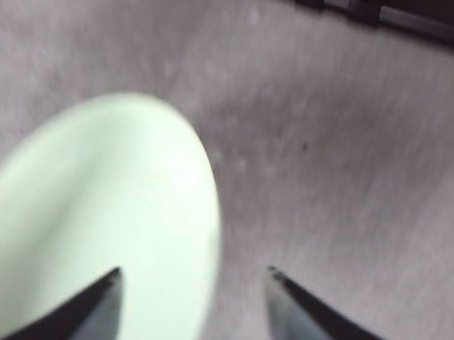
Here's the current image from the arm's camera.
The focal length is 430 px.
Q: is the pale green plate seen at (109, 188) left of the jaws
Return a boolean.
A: True
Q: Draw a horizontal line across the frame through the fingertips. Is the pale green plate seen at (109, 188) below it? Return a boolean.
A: False
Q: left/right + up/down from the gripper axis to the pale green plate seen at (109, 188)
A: 5.9 cm to the left; 2.5 cm down
